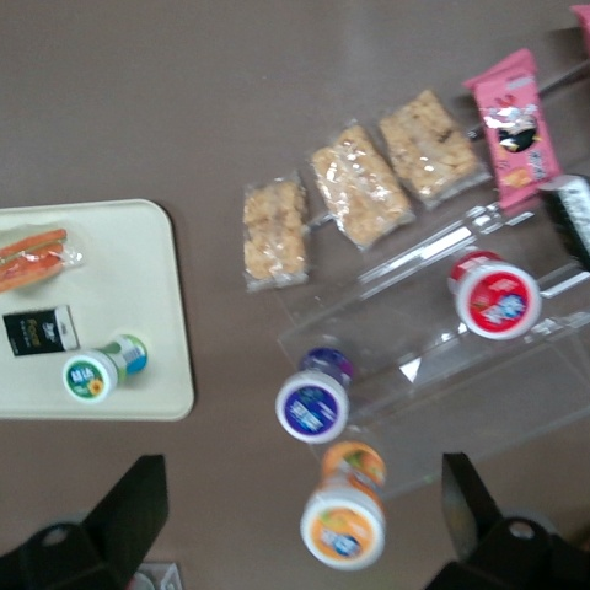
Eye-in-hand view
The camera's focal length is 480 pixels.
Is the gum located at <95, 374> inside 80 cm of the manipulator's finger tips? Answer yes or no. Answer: Yes.
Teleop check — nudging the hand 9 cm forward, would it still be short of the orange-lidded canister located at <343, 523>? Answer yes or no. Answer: Yes.
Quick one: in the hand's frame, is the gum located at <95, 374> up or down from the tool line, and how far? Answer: Down: 7.2 cm.
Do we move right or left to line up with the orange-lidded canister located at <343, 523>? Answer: Right.
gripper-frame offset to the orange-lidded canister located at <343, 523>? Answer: Right: 1.2 cm, down: 12.1 cm and forward: 15.1 cm.
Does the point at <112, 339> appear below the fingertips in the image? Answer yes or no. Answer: No.
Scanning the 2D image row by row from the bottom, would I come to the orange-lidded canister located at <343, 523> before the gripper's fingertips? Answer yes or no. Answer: Yes.
